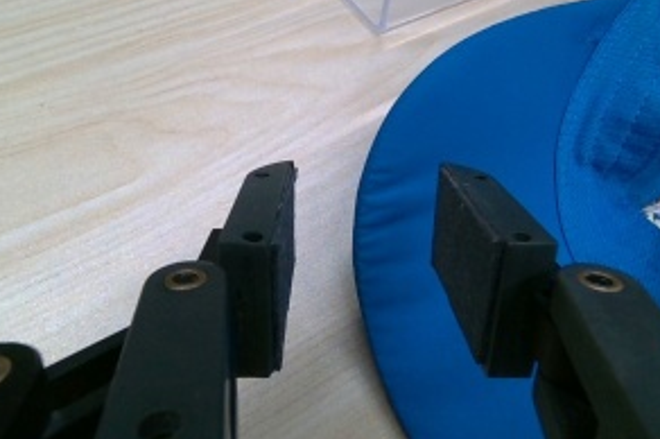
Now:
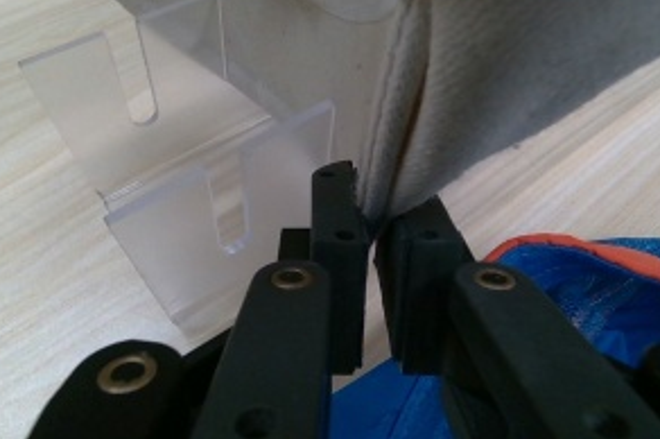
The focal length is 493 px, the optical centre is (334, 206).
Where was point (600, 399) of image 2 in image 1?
on the gripper
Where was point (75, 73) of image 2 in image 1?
out of view
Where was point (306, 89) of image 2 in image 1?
out of view
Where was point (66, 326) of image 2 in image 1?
[280, 23]
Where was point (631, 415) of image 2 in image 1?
on the gripper
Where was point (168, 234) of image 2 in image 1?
out of view
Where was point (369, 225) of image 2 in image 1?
on the gripper
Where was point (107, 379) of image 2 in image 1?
on the gripper
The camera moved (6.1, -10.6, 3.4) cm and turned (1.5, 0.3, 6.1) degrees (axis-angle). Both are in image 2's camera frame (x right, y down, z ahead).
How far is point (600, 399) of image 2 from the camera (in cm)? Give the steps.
Match in image 1: it moves with the camera, so can't triangulate
Depth by eye ≈ 5.3 cm
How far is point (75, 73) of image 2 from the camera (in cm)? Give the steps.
Match in image 1: out of view, so can't triangulate
Depth by eye ≈ 14.7 cm
